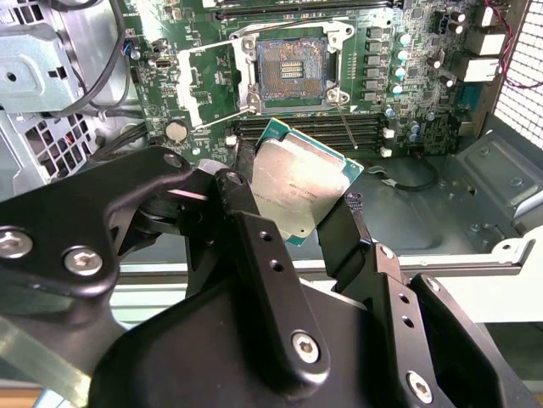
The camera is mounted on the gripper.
The camera sees the spot at pixel column 285, row 32 at a depth of 27 centimetres.
The estimated distance from the cpu seen at column 301, row 182 to the spot at pixel column 512, row 93 is 21 centimetres.
The distance from the camera to the spot at pixel column 448, row 366 comes out to 9 centimetres.
The depth of the cpu seen at column 301, row 182 is 14 centimetres.
The distance from the spot at pixel column 444, row 42 to the spot at pixel column 240, row 328 is 30 centimetres.
The distance from the camera to the spot at pixel column 512, row 93 comes out to 25 centimetres.
Between the spot at pixel column 240, row 328 and the spot at pixel column 444, row 42, the one closer to the camera is the spot at pixel column 240, row 328.
In this image, the depth of the spot at pixel column 75, row 313 is roughly 6 centimetres.
